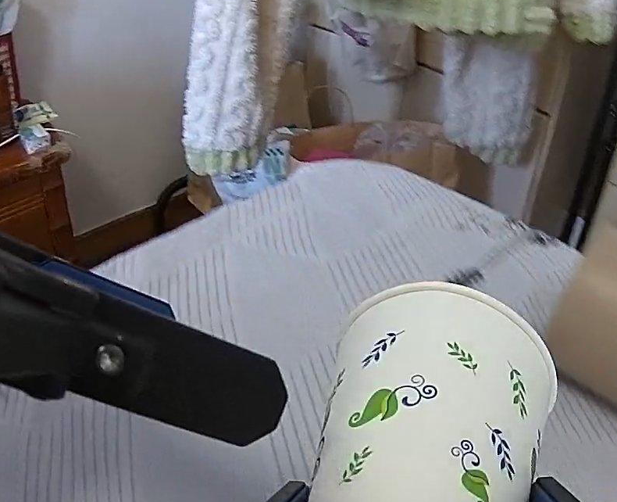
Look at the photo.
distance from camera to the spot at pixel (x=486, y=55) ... 0.95m
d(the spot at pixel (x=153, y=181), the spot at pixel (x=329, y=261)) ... 1.28m
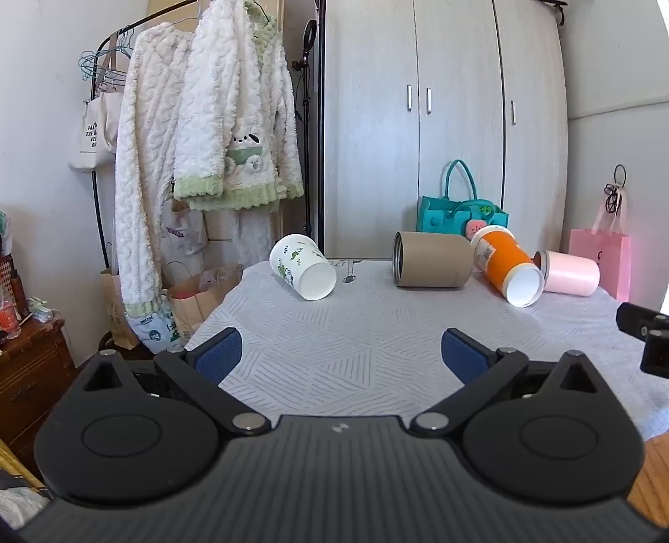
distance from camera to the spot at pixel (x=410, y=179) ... 1.08m
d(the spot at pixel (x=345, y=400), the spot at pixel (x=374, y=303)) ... 0.18m
